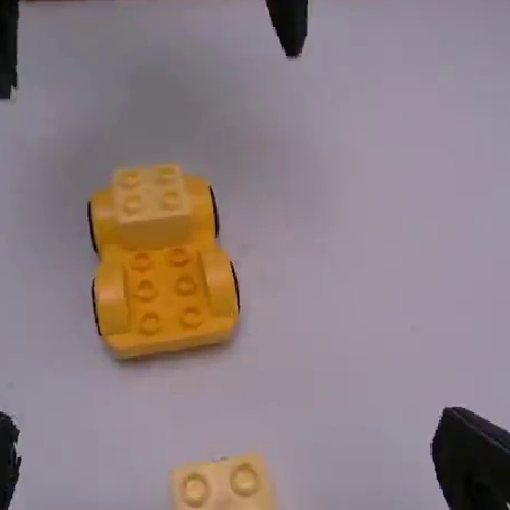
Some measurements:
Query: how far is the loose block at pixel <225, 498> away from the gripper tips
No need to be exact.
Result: about 2 in
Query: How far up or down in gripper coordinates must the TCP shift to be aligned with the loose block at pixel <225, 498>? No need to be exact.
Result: 2 in down
